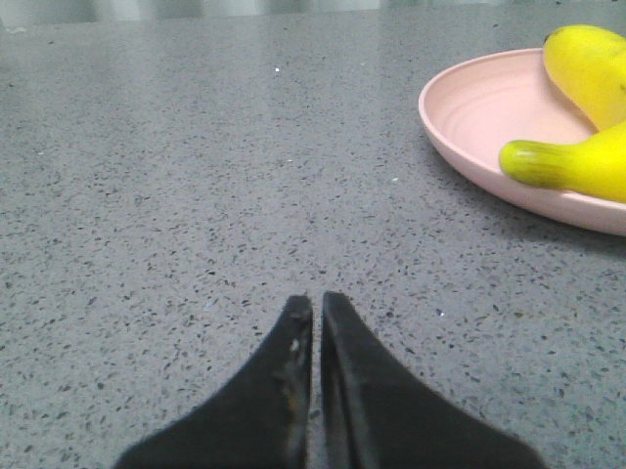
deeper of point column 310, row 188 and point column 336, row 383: point column 310, row 188
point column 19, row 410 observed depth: 0.151 m
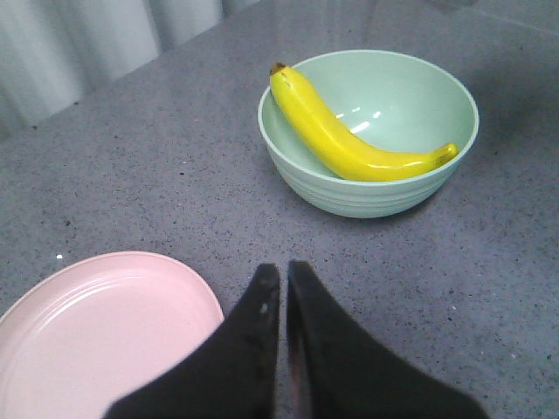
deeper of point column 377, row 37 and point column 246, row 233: point column 377, row 37
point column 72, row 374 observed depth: 0.336 m
